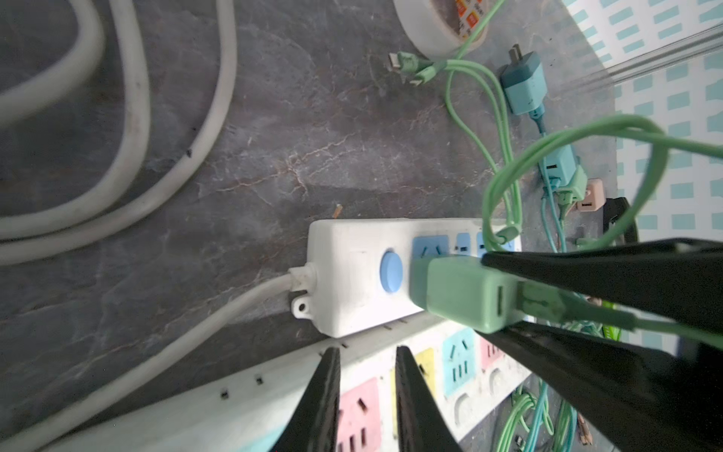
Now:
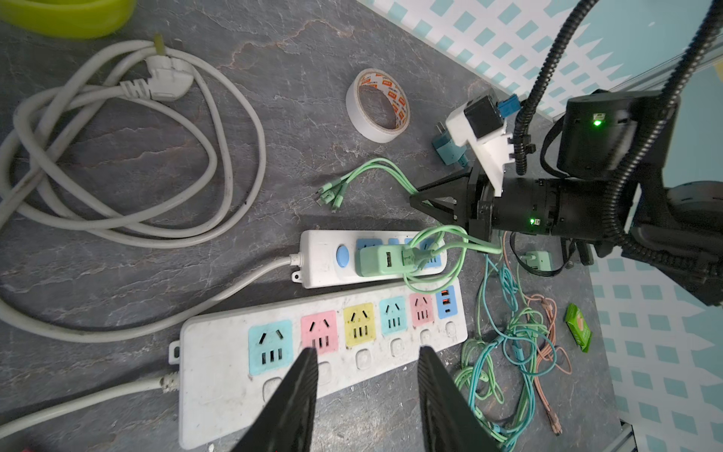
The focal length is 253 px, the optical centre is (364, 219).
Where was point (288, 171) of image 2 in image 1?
[284, 92]
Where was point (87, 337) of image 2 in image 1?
out of view
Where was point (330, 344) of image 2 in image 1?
[368, 441]
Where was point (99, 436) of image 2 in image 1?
out of view
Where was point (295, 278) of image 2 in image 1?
[299, 310]
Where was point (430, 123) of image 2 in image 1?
[500, 45]
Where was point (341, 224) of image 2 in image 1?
[377, 203]
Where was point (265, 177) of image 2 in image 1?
[236, 100]
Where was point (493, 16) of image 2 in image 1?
out of view
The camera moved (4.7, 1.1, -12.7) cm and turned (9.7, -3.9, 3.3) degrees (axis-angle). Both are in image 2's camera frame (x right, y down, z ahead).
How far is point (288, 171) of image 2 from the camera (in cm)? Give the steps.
Match in image 1: (284, 92)
Lens distortion: small, but non-square pixels can throw off triangulation
Estimated depth ≈ 27.0 cm
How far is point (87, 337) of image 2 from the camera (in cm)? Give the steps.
Match in image 1: out of view, so can't triangulate
Estimated depth ≈ 16.9 cm
